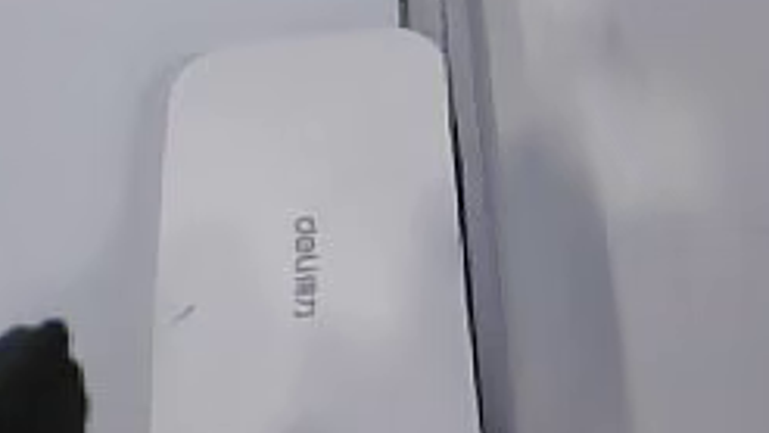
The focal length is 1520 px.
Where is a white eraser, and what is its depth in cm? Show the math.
Pixel: (312, 325)
Edge pixels: (154, 344), (471, 331)
Span in pixels = √((471 - 154)² + (344 - 331)²) = 317 px
Real span ≈ 6.1 cm
Distance = focal length · real span / span in pixels = 1520 · 6.1 / 317 = 29.2 cm
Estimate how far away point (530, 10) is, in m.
0.386
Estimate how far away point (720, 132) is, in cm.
36.2
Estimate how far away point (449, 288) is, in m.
0.294
